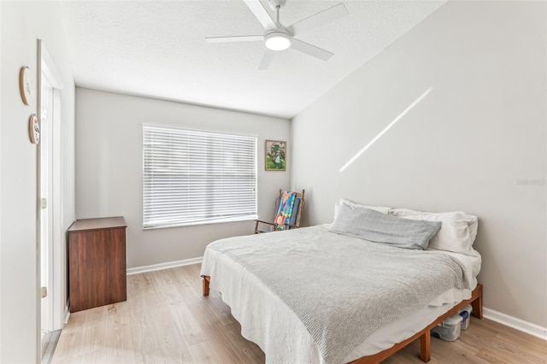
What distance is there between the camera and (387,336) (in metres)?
1.51

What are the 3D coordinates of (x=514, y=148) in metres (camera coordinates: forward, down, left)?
(2.22, -0.29, -2.06)

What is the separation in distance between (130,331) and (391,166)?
3.13m

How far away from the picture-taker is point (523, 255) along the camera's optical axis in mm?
2191

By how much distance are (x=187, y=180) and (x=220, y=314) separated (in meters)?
2.03

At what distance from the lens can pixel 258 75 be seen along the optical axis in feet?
10.7

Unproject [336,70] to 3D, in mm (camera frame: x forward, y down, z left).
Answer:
(3426, -1470, -828)

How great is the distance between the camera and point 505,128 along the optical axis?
227 centimetres

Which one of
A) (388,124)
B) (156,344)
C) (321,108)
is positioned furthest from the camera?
(321,108)

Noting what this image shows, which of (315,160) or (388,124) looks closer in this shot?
(388,124)

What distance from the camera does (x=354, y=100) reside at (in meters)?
3.55

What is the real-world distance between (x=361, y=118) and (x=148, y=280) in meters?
3.41

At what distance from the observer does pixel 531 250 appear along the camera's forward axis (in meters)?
2.15

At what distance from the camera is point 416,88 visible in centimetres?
288

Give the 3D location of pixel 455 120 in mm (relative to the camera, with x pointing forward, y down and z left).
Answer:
(2586, -608, -1807)

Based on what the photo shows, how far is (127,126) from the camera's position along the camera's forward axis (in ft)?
11.0

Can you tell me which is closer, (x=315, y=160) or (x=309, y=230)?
(x=309, y=230)

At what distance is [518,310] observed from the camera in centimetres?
222

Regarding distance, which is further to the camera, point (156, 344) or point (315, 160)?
point (315, 160)

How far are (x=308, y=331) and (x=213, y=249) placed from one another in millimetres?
1432

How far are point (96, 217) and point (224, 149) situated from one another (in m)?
1.93

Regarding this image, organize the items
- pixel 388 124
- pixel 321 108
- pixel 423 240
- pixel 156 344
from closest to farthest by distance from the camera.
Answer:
pixel 156 344 < pixel 423 240 < pixel 388 124 < pixel 321 108

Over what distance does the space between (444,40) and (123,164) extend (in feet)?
12.8
